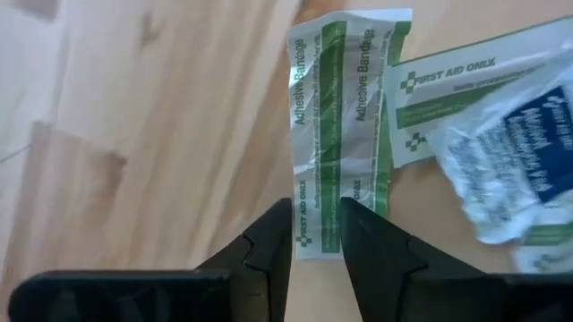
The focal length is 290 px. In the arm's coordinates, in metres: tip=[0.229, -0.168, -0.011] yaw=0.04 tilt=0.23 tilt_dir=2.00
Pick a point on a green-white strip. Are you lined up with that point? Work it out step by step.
Green-white strip: at (335, 29)
Spot straight below the gripper: (315, 213)
Gap right in the picture ≈ 0.005 m
Gap up in the picture ≈ 0.062 m
Picture right, in the arm's axes = (cos(yaw), sin(yaw)) = (cos(0.04), sin(0.04)) = (0.999, 0.040)
Picture up, in the arm's axes = (-sin(yaw), cos(yaw)) = (-0.040, 0.999)
Move = gap right × picture right + gap up × picture up = 0.005 × (0.999, 0.040) + 0.062 × (-0.040, 0.999) = (0.003, 0.062) m
Goal = tip + move = (0.229, -0.168) + (0.003, 0.062) = (0.232, -0.106) m
Length of the move = √(0.003² + 0.062²) = 0.062 m
Lined up (within 0.02 m)? 0.062 ≥ 0.02, so no
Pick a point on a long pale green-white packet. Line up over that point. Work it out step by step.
Long pale green-white packet: at (345, 45)
Spot straight below the gripper: (315, 213)
Gap right in the picture ≈ 0.008 m
Gap up in the picture ≈ 0.058 m
Picture right, in the arm's axes = (cos(yaw), sin(yaw)) = (cos(0.04), sin(0.04)) = (0.999, 0.040)
Picture up, in the arm's axes = (-sin(yaw), cos(yaw)) = (-0.040, 0.999)
Move = gap right × picture right + gap up × picture up = 0.008 × (0.999, 0.040) + 0.058 × (-0.040, 0.999) = (0.006, 0.058) m
Goal = tip + move = (0.229, -0.168) + (0.006, 0.058) = (0.235, -0.110) m
Length of the move = √(0.006² + 0.058²) = 0.058 m
Lined up before moving (within 0.02 m)? 0.058 ≥ 0.02, so no
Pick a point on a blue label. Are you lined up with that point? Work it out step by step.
Blue label: at (538, 123)
Spot straight below the gripper: (315, 213)
Gap right in the picture ≈ 0.064 m
Gap up in the picture ≈ 0.034 m
Picture right, in the arm's axes = (cos(yaw), sin(yaw)) = (cos(0.04), sin(0.04)) = (0.999, 0.040)
Picture up, in the arm's axes = (-sin(yaw), cos(yaw)) = (-0.040, 0.999)
Move = gap right × picture right + gap up × picture up = 0.064 × (0.999, 0.040) + 0.034 × (-0.040, 0.999) = (0.063, 0.037) m
Goal = tip + move = (0.229, -0.168) + (0.063, 0.037) = (0.292, -0.131) m
Length of the move = √(0.063² + 0.037²) = 0.073 m
Lined up (within 0.02 m)? 0.073 ≥ 0.02, so no
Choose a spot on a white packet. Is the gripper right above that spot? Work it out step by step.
White packet: at (502, 143)
Spot straight below the gripper: (315, 213)
Gap right in the picture ≈ 0.056 m
Gap up in the picture ≈ 0.028 m
Picture right, in the arm's axes = (cos(yaw), sin(yaw)) = (cos(0.04), sin(0.04)) = (0.999, 0.040)
Picture up, in the arm's axes = (-sin(yaw), cos(yaw)) = (-0.040, 0.999)
Move = gap right × picture right + gap up × picture up = 0.056 × (0.999, 0.040) + 0.028 × (-0.040, 0.999) = (0.055, 0.030) m
Goal = tip + move = (0.229, -0.168) + (0.055, 0.030) = (0.284, -0.138) m
Length of the move = √(0.055² + 0.030²) = 0.063 m
Lined up (within 0.02 m)? 0.063 ≥ 0.02, so no
